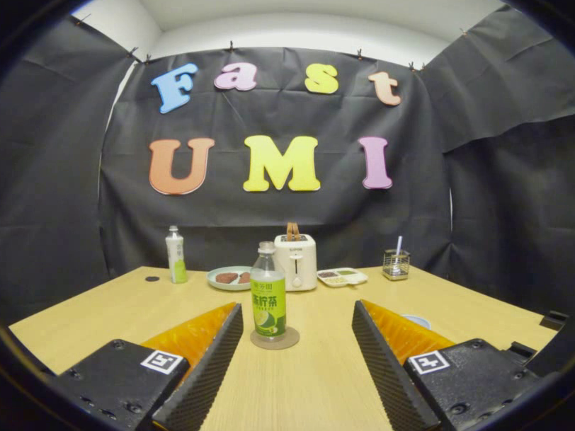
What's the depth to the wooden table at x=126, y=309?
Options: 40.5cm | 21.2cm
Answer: 40.5cm
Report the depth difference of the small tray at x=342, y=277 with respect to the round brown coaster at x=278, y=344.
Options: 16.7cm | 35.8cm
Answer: 35.8cm
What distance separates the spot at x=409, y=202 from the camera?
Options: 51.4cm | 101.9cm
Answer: 101.9cm
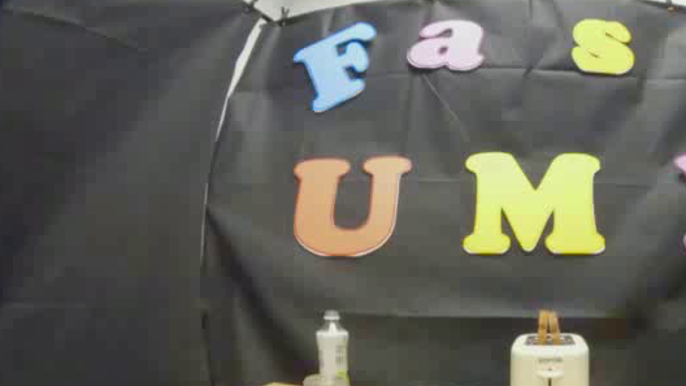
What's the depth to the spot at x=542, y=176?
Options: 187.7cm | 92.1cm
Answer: 92.1cm
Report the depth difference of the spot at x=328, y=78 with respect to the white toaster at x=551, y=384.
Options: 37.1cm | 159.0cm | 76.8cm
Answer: 76.8cm
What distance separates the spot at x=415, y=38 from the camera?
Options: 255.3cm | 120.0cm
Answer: 120.0cm
